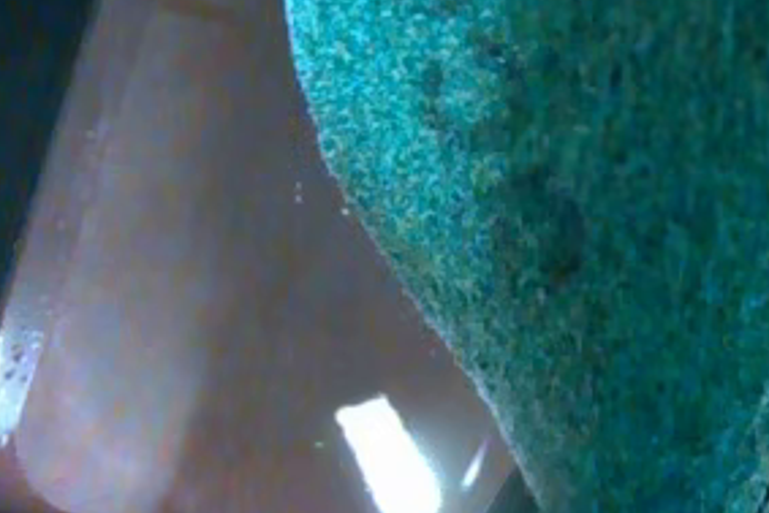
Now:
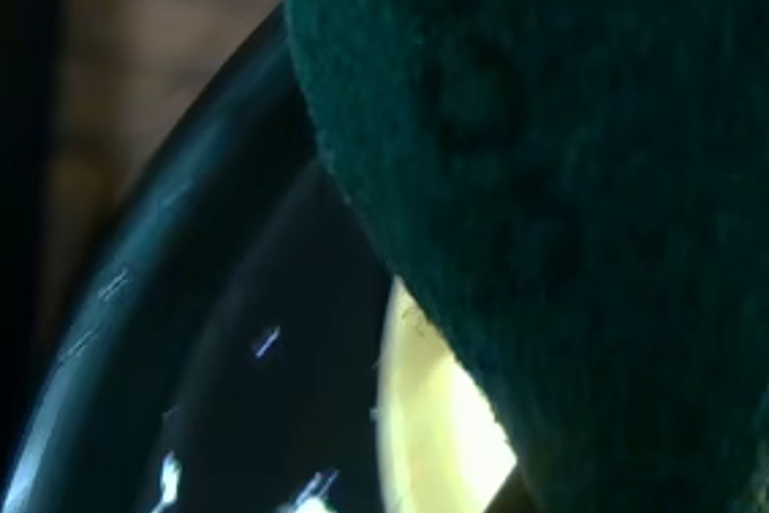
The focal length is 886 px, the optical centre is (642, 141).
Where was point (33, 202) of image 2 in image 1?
hidden
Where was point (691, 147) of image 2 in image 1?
moved
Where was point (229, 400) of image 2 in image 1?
out of view
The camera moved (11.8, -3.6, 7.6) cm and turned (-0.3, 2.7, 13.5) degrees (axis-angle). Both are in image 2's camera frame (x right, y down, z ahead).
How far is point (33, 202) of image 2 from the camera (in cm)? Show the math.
Same point in image 1: hidden, so can't triangulate
Estimated depth ≈ 15.2 cm
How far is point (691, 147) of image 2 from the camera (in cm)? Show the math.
Same point in image 1: it moved, so can't triangulate
Estimated depth ≈ 6.0 cm
